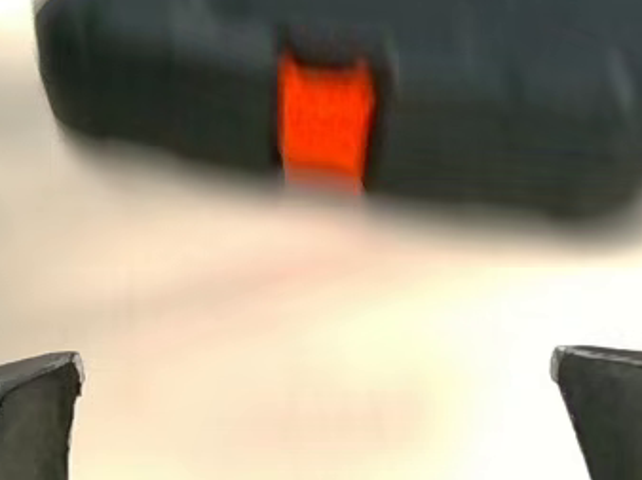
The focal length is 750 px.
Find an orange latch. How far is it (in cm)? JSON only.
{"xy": [325, 103], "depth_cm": 22.5}
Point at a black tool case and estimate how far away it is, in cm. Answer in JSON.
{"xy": [536, 74], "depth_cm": 21.7}
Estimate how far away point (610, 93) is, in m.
0.217
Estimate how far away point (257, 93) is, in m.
0.231
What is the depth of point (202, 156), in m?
0.253
